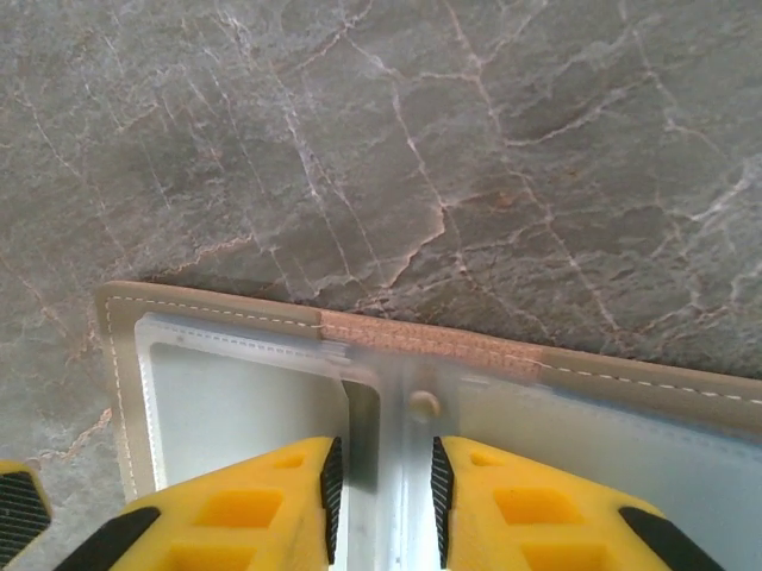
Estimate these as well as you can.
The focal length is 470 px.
Move the end effector until it points at the card holder @ (433,344) — how far in each direction, sideways and vertical? In metres, please. Answer in JSON. Positive means right and down. Answer: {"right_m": 0.009, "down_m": -0.023}
By how much should the gripper move forward to bring its tips level with the card holder @ (433,344)? In metres, please. Answer in JSON. Answer: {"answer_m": 0.005}
